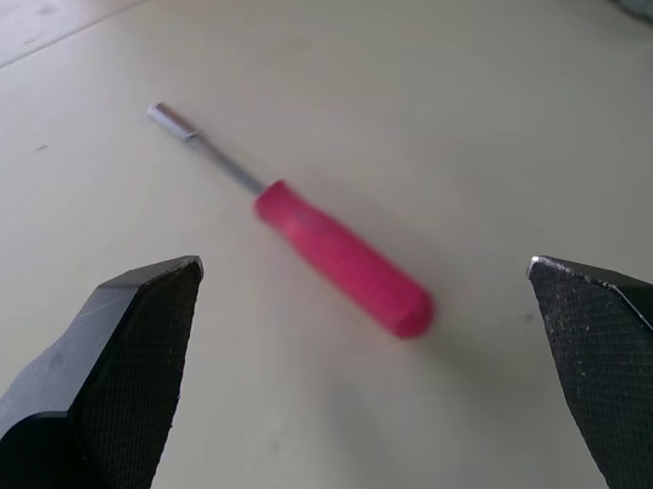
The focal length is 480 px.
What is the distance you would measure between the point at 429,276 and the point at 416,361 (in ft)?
0.116

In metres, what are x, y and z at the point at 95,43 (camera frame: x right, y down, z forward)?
(-0.141, -0.123, 0.287)

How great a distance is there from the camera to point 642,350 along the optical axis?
0.068 metres

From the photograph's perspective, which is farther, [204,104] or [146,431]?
[204,104]

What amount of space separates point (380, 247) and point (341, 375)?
5.6 cm

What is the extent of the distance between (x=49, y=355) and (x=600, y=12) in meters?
0.298

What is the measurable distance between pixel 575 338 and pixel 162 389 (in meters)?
0.071

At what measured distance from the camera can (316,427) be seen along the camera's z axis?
0.165m

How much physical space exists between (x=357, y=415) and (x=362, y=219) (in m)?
0.081

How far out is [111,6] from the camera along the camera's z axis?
302mm

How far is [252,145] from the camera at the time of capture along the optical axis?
233 millimetres

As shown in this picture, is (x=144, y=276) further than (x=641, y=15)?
No

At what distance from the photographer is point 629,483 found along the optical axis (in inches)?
2.75

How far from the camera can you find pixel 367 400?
0.559ft

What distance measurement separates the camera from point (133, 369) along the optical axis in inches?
2.65

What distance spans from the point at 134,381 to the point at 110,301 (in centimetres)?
1.2

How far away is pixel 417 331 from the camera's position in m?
0.176

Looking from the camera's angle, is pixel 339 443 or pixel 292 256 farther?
pixel 292 256

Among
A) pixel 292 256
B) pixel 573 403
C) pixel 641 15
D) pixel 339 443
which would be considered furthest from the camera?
pixel 641 15

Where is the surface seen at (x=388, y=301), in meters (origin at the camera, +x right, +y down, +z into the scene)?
(0.021, 0.020, 0.170)

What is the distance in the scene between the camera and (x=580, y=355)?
8.4cm

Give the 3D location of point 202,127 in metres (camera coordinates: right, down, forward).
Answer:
(-0.063, -0.060, 0.242)

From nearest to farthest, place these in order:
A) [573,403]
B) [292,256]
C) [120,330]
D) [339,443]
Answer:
1. [120,330]
2. [573,403]
3. [339,443]
4. [292,256]
